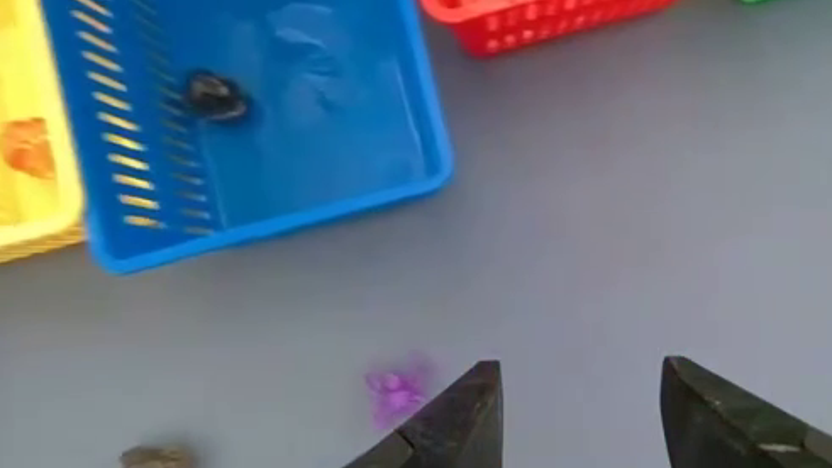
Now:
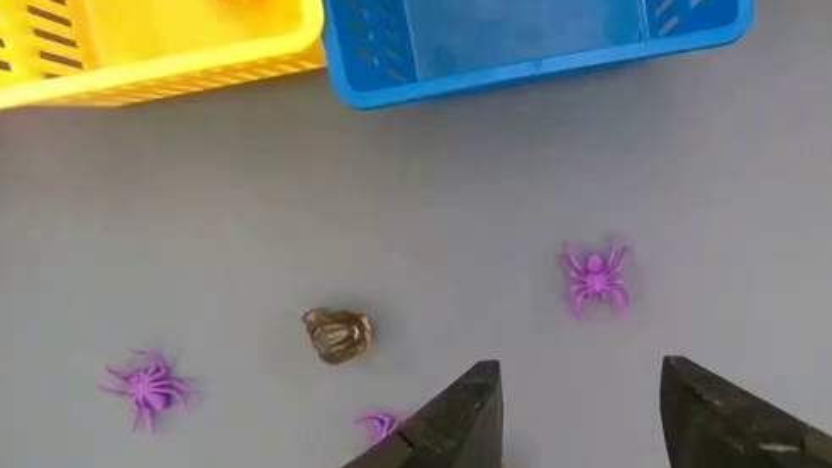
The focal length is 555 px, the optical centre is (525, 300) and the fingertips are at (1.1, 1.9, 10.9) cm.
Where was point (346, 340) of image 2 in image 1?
out of view
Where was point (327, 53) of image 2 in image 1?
[89, 229]
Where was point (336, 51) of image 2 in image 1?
[96, 227]
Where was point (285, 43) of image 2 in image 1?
[38, 227]
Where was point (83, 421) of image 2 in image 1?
out of view
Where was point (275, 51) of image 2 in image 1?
[27, 235]
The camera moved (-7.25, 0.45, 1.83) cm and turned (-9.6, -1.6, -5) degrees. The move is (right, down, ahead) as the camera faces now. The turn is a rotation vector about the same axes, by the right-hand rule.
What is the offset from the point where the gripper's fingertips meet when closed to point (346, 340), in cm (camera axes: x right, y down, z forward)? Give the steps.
Match in image 1: out of view, so can't triangulate
Depth: about 20.1 cm
Right of the camera = (x - centre x) * depth / focal length = (346 - 525) * 20.1 / 555 = -6.5 cm
Down from the camera = (y - centre y) * depth / focal length = (340 - 300) * 20.1 / 555 = 1.4 cm
From the fingertips = (right, down, depth) - fingertips = (-6.5, 1.4, 20.1) - (1.1, 1.9, 10.9) = (-7.6, -0.5, 9.2) cm
Would the fingertips close on that exact spot? no
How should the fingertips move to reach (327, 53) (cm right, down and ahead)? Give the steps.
Match in image 1: (89, 229)
Lens distortion: small
Corrected for the turn = (89, 229) rotated by (9.6, 1.6, 5) degrees = (108, 96)
Shift in x = 108 - 327 = -219 px
Pixels from centre = 108 - 525 = -417 px
Depth = (focal length * move right - pixels from centre * move ahead) / shift = (555 * (-7.25) - (-417) * 1.83) / (-219) = (-4023.75 - (-763.11)) / (-219) = -3260.64 / (-219) = 14.9 cm
Right of the camera = (x - centre x) * depth / focal length = (327 - 525) * 14.9 / 555 = -5.3 cm
Down from the camera = (y - centre y) * depth / focal length = (53 - 300) * 14.9 / 555 = -6.6 cm
From the fingertips = (right, down, depth) - fingertips = (-5.3, -6.6, 14.9) - (1.1, 1.9, 10.9) = (-6.4, -8.5, 4.0) cm
Would the fingertips close on that exact spot? no
